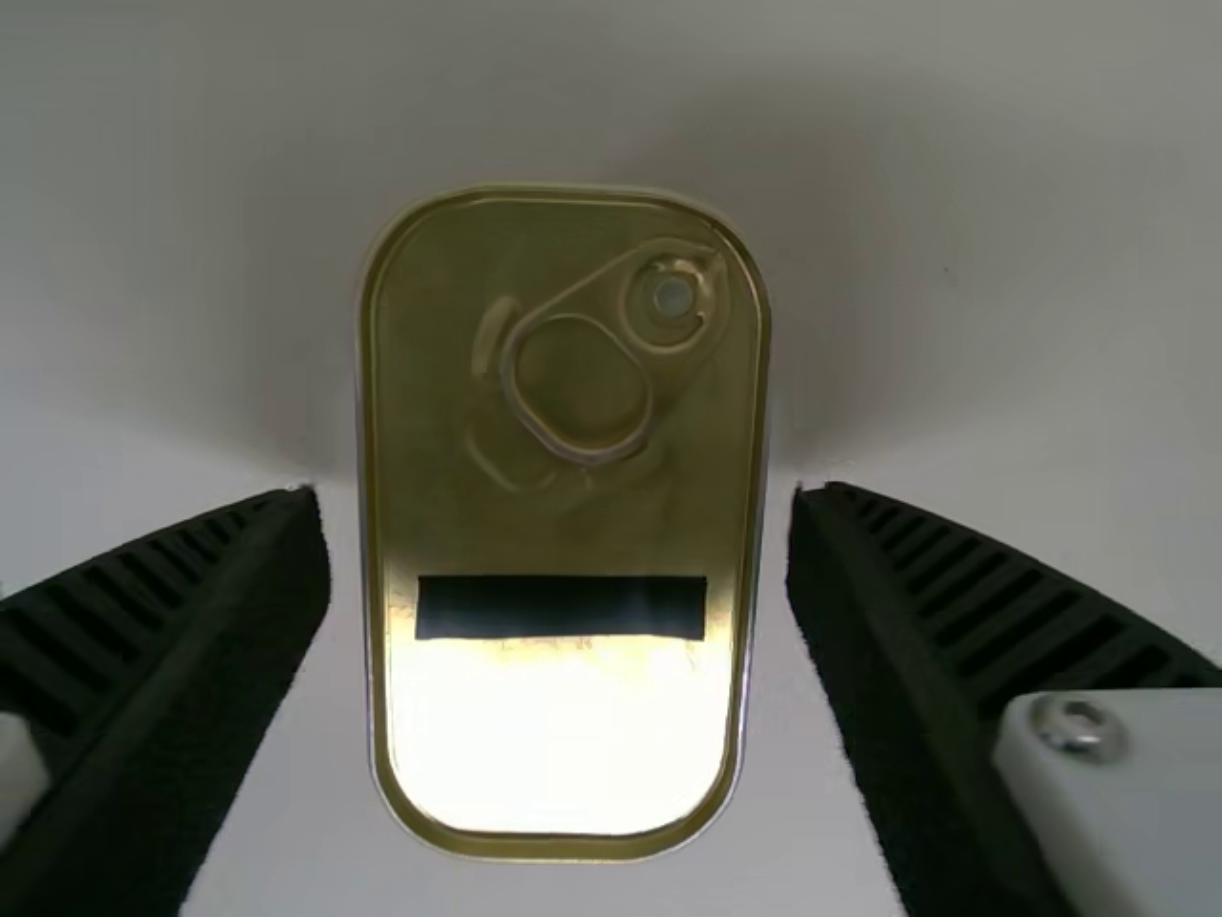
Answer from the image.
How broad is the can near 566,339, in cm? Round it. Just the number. 6
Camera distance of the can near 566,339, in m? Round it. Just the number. 0.10
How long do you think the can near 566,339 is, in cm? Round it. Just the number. 10
